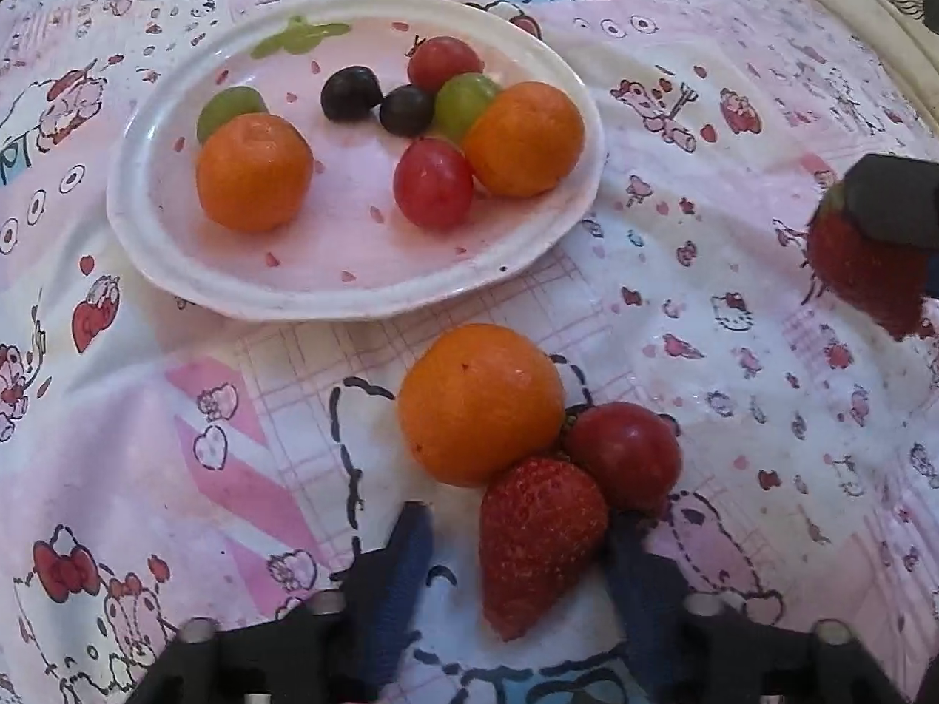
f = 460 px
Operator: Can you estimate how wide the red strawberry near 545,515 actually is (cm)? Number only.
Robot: 3.6
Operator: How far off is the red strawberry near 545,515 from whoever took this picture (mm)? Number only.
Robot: 99
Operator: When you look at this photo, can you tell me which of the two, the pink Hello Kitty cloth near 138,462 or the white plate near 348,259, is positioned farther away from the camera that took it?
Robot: white plate
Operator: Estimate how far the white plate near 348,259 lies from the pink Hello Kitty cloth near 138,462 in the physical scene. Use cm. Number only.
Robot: 9.4
